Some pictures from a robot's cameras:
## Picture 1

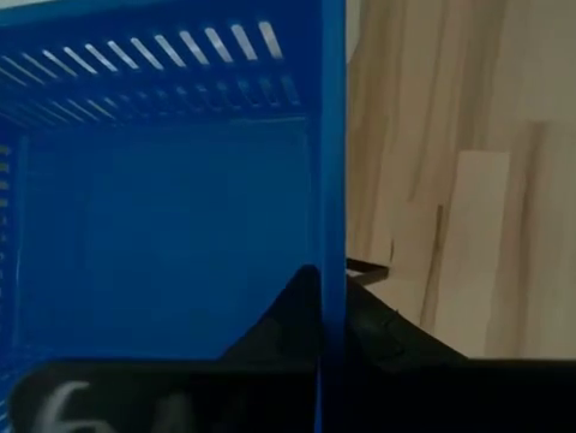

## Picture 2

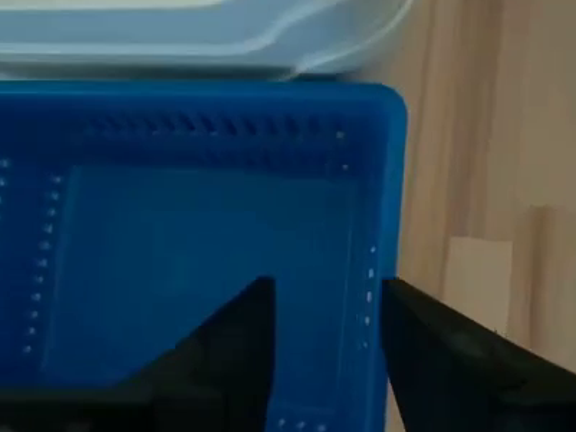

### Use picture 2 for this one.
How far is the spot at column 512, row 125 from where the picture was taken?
32.4 cm

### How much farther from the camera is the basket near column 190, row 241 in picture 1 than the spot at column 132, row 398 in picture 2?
15.1 cm

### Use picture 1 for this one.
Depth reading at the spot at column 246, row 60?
14.6 cm

